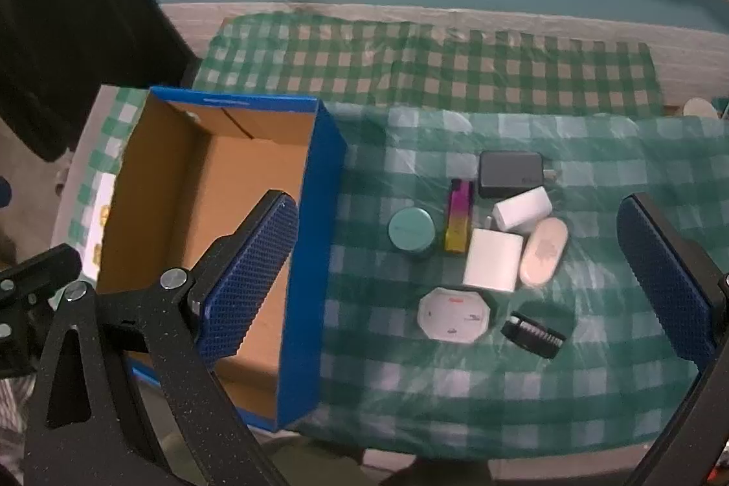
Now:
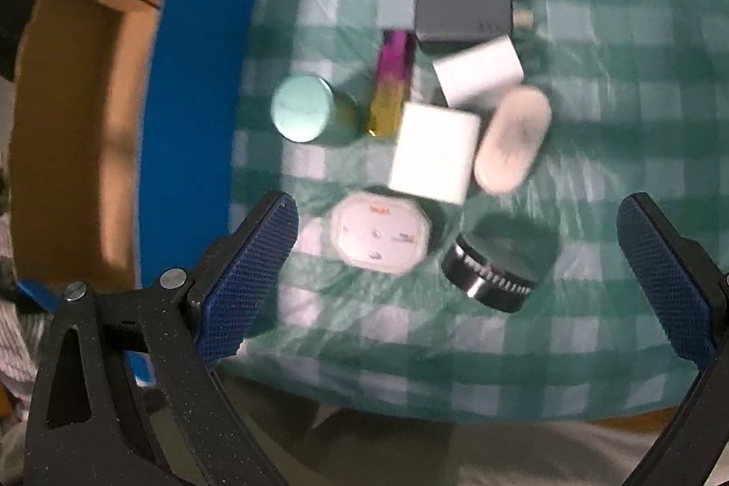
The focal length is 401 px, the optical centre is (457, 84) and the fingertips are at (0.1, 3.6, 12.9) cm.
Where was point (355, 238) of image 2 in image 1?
[437, 319]
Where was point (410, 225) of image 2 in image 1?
[478, 309]
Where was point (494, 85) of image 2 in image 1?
[533, 217]
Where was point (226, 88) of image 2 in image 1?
[329, 213]
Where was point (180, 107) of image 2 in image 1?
[312, 224]
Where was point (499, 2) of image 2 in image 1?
[534, 163]
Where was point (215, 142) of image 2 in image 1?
[321, 253]
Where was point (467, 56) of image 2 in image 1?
[517, 200]
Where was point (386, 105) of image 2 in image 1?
[457, 231]
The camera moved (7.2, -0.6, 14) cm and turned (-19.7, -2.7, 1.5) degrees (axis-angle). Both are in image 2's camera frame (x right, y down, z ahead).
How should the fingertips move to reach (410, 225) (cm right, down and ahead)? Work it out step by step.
Same point in image 1: (478, 309)
Lens distortion: too large to triangulate
Depth ≈ 25.1 cm
Right of the camera ≈ -3.1 cm
Down from the camera ≈ 9.3 cm
Offset = (right, down, depth) - fingertips = (-3.1, 9.3, 25.1) - (0.1, 3.6, 12.9) = (-3.2, 5.7, 12.2) cm
Between the fingers? no
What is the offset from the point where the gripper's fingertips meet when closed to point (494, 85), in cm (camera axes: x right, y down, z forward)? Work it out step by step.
Same point in image 1: (533, 217)
Lens distortion: too large to triangulate
Depth ≈ 24.3 cm
Right of the camera = (x - centre x) × depth / focal length = (494 - 457) × 24.3 / 401 = 2.2 cm
Down from the camera = (y - centre y) × depth / focal length = (85 - 84) × 24.3 / 401 = 0.1 cm
Offset = (right, down, depth) - fingertips = (2.2, 0.1, 24.3) - (0.1, 3.6, 12.9) = (2.1, -3.5, 11.4) cm
Between the fingers? no
